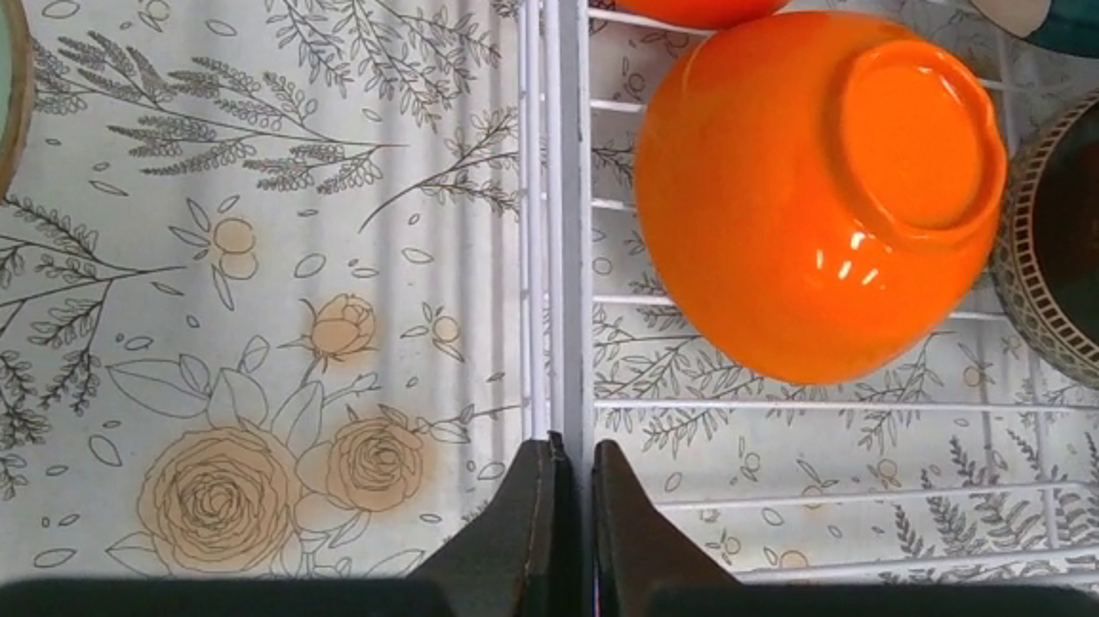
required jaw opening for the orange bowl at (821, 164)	0.099 metres
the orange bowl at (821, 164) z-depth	0.207 metres
